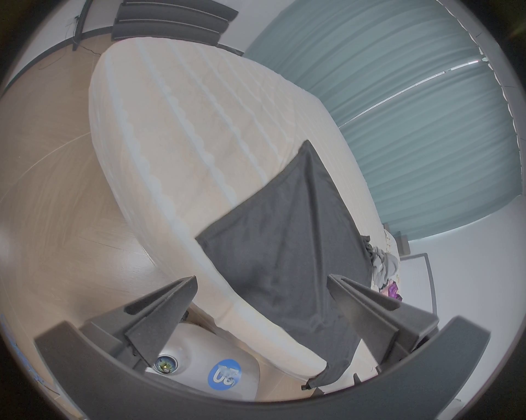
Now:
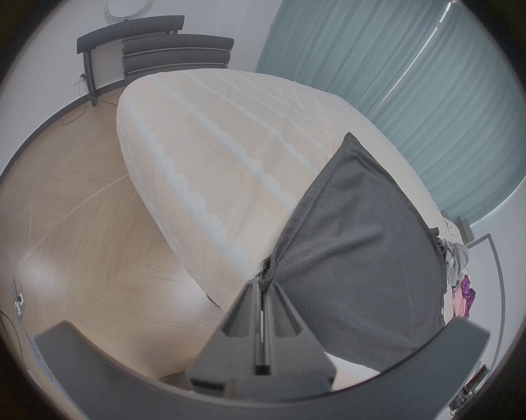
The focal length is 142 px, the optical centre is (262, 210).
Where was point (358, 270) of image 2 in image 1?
[276, 255]
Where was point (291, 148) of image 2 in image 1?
[245, 147]
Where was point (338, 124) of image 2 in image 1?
[301, 128]
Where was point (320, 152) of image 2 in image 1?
[272, 154]
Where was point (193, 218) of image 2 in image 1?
[150, 197]
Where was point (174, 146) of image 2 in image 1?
[142, 129]
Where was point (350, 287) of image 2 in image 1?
[267, 267]
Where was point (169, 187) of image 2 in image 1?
[134, 167]
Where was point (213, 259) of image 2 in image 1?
[163, 231]
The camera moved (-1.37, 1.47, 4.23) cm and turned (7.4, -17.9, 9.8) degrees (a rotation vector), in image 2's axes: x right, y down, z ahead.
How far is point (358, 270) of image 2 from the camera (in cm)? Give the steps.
Same point in image 1: (276, 255)
Lens distortion: too large to triangulate
Depth: about 13.0 cm
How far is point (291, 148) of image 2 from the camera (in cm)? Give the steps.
Same point in image 1: (245, 147)
Lens distortion: small
Corrected for the turn = (245, 147) rotated by (-7.4, 17.9, -9.8) degrees = (281, 168)
Disparity in y = 168 - 148 = 20 px
Pixels from centre = 168 - 210 = -42 px
Depth = (focal length * move down - pixels from centre * move ahead) / disparity = (142 * 1.47 - (-42) * 4.23) / 20 = (208.74 - (-177.66)) / 20 = 386.4 / 20 = 19.3 cm
